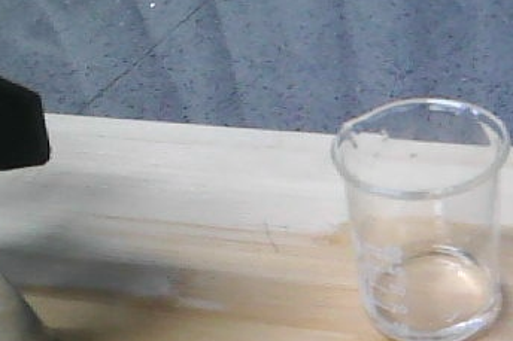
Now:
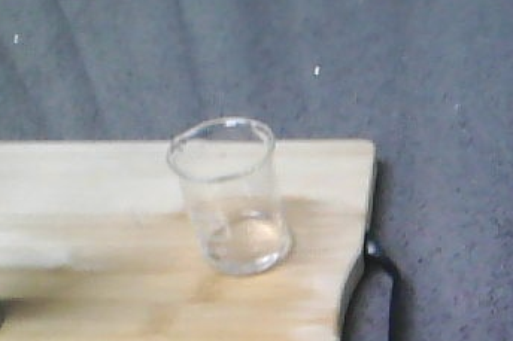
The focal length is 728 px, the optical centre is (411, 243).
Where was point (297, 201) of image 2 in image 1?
[507, 236]
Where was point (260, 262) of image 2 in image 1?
[454, 329]
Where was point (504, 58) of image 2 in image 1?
out of view
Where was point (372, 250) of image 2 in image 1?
out of view
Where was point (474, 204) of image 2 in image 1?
out of view
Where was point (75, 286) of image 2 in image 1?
[172, 333]
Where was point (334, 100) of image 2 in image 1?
out of view
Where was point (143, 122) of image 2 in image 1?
[290, 109]
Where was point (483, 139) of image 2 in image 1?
out of view
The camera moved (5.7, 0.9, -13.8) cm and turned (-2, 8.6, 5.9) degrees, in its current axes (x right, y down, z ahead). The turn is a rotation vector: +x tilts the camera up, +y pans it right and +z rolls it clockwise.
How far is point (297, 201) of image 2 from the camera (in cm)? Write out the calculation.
Same point in image 1: (507, 236)
Lens distortion: small
Corrected for the turn = (507, 236) rotated by (2, -8.6, -5.9) degrees = (395, 207)
Parallax in x = 395 - 297 = 98 px
Pixels from centre = 395 - 411 = -16 px
Depth = (focal length * move right - pixels from centre * move ahead) / parallax = (728 * 5.7 - (-16) * (-13.8)) / 98 = (4149.6 - 220.8) / 98 = 3928.8 / 98 = 40.1 cm
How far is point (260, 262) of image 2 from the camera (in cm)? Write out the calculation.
Same point in image 1: (454, 329)
Lens distortion: small
Corrected for the turn = (454, 329) rotated by (2, -8.6, -5.9) degrees = (352, 304)
Parallax in x = 352 - 260 = 92 px
Pixels from centre = 352 - 411 = -59 px
Depth = (focal length * move right - pixels from centre * move ahead) / parallax = (728 * 5.7 - (-59) * (-13.8)) / 92 = (4149.6 - 814.2) / 92 = 3335.4 / 92 = 36.3 cm
